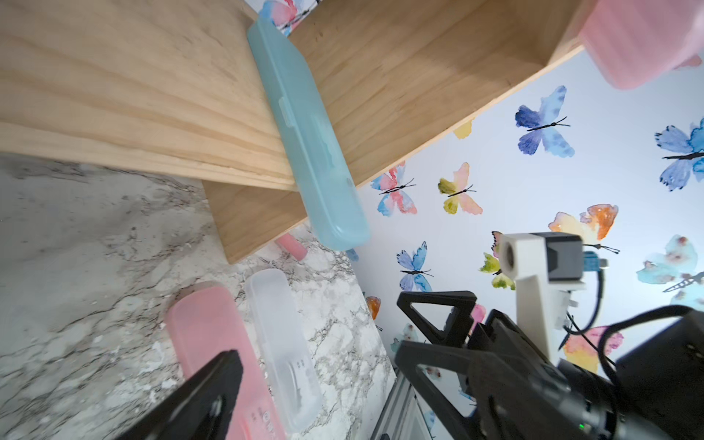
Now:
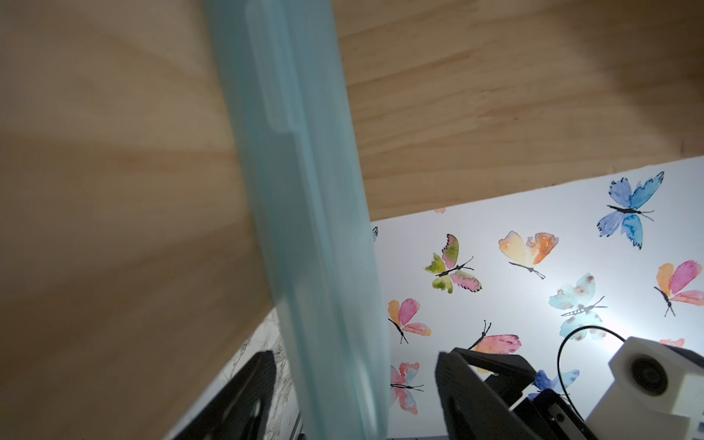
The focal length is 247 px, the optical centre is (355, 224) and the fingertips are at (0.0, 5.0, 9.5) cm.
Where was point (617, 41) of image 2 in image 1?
[450, 52]
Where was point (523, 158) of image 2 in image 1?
[426, 122]
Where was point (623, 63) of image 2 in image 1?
[457, 59]
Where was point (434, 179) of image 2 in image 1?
[385, 149]
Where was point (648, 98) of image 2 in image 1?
[477, 68]
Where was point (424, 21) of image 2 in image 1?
[362, 83]
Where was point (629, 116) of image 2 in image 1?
[472, 79]
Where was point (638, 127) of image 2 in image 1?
[480, 82]
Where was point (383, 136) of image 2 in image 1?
[356, 138]
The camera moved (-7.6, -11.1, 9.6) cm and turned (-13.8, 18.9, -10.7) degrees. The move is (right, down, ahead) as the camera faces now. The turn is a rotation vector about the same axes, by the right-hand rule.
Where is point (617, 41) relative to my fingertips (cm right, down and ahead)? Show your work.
In image 1: (450, 52)
Lens distortion: small
Without the rotation = (450, 52) rotated by (13.8, -18.9, 10.7) degrees = (413, -14)
Parallax in x = 413 - 617 = -204 px
Pixels from centre = 413 - 355 = 58 px
Depth = (focal length × move right - pixels from centre × move ahead) / parallax = (247 × (-7.6) - 58 × 9.6) / (-204) = (-1877.2 - 556.8) / (-204) = -2434 / (-204) = 11.9 cm
Right of the camera ≈ 12.6 cm
Down from the camera ≈ -8.3 cm
From the fingertips = (right, down, depth) - fingertips = (12.6, -8.3, 11.9) - (0.0, 5.0, 9.5) = (12.6, -13.3, 2.4) cm
Would closing now pinch that exact spot? no
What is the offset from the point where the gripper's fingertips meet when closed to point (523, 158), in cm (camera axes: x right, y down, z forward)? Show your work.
In image 1: (426, 122)
Lens distortion: small
Without the rotation = (426, 122) rotated by (13.8, -18.9, 10.7) degrees = (371, 61)
Parallax in x = 371 - 523 = -152 px
Pixels from centre = 371 - 355 = 16 px
Depth = (focal length × move right - pixels from centre × move ahead) / parallax = (247 × (-7.6) - 16 × 9.6) / (-152) = (-1877.2 - 153.6) / (-152) = -2030.8 / (-152) = 13.4 cm
Right of the camera ≈ 9.1 cm
Down from the camera ≈ -3.3 cm
From the fingertips = (right, down, depth) - fingertips = (9.1, -3.3, 13.4) - (0.0, 5.0, 9.5) = (9.1, -8.3, 3.9) cm
Would closing now pinch that exact spot? no
